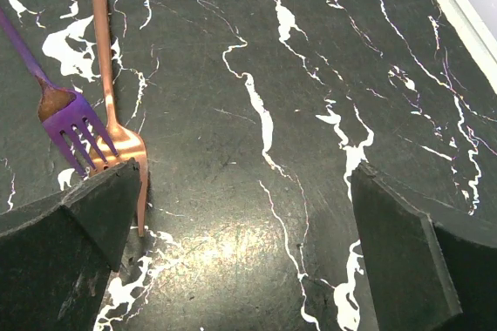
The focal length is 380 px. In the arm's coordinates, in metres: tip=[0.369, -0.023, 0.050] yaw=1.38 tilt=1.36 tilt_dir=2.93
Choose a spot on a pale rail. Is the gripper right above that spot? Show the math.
Pale rail: pixel (493, 61)
Spot straight below the gripper: (237, 199)
Gap right in the picture ≈ 0.166 m
Gap up in the picture ≈ 0.095 m
Picture right, in the arm's axes = (cos(yaw), sin(yaw)) = (cos(1.38), sin(1.38)) = (0.190, 0.982)
Picture up, in the arm's axes = (-sin(yaw), cos(yaw)) = (-0.982, 0.190)
Move = gap right * picture right + gap up * picture up = 0.166 * (0.190, 0.982) + 0.095 * (-0.982, 0.190) = (-0.062, 0.181) m
Target = tip + move = (0.369, -0.023) + (-0.062, 0.181) = (0.307, 0.158) m
Length of the move = sqrt((-0.062)^2 + 0.181^2) = 0.191 m
Lined up (within 0.02 m)? 0.191 >= 0.02, so no
